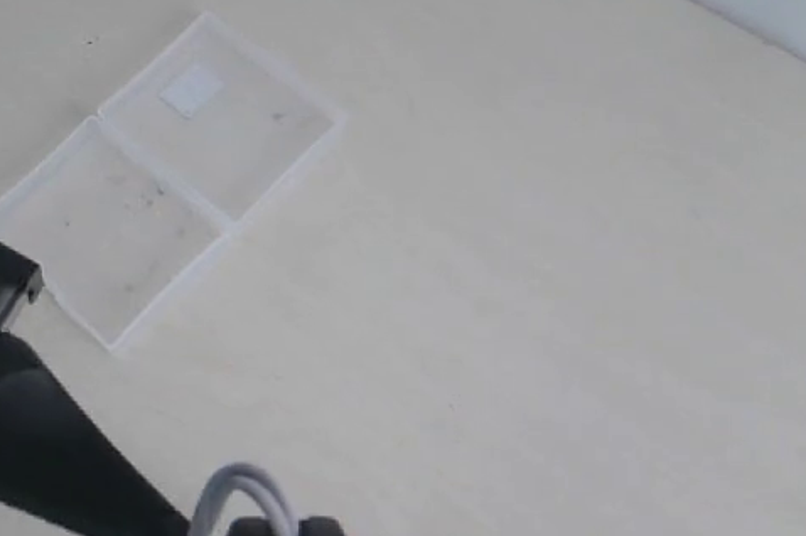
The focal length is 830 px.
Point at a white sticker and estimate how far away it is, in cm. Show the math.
Position in the image: (193, 90)
Edges: (174, 107), (209, 71)
Size in pixels = sqrt((209 - 174)**2 + (107 - 71)**2) = 50 px
Physical size ~ 3.3 cm
Distance = focal length * physical size / size in pixels = 830 * 3.3 / 50 = 54.8 cm
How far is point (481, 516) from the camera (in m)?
0.421
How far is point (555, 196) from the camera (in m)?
0.480
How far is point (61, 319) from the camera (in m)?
0.471
